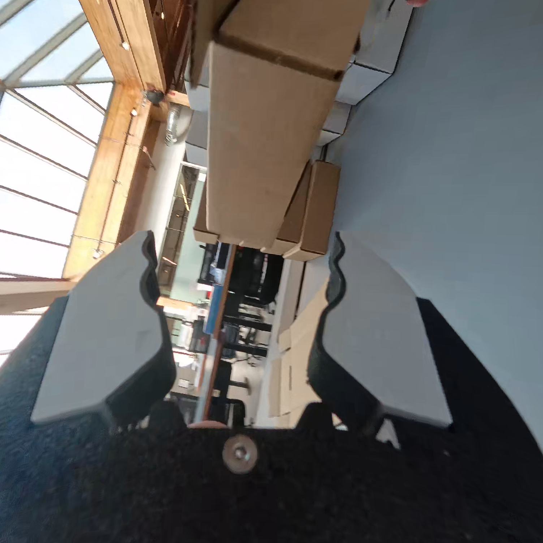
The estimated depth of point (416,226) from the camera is 0.269 m.
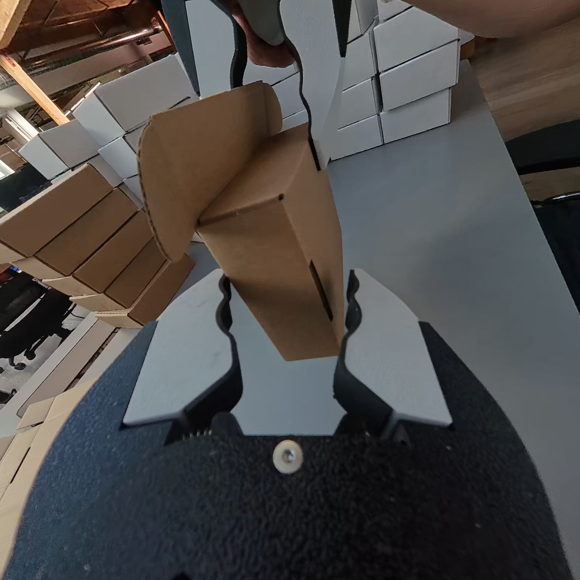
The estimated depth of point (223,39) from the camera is 0.135 m.
